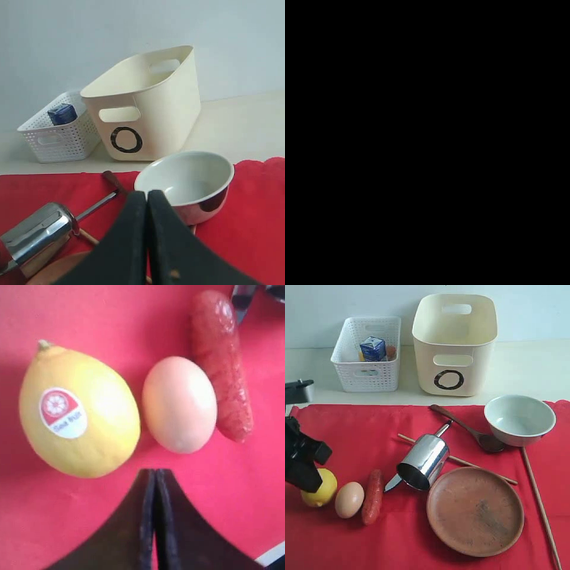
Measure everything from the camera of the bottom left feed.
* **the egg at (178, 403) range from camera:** 154 mm.
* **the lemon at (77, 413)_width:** 57 mm.
